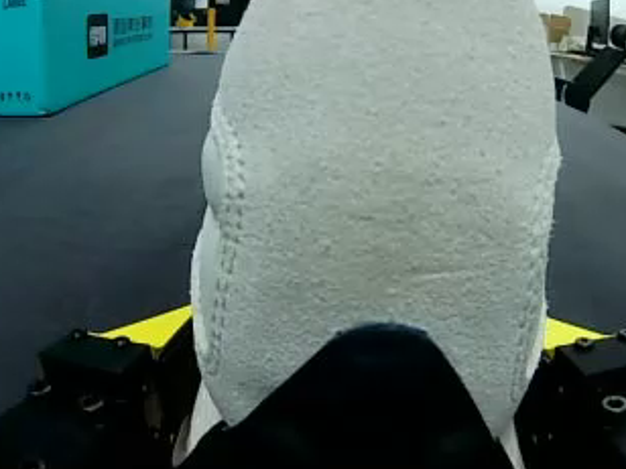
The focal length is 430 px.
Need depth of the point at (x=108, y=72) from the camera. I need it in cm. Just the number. 51.4
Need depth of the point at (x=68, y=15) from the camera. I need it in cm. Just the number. 38.6
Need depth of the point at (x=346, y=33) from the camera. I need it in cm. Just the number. 5.7
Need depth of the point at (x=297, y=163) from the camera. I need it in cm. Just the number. 6.3
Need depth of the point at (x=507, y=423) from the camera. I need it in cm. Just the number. 7.3
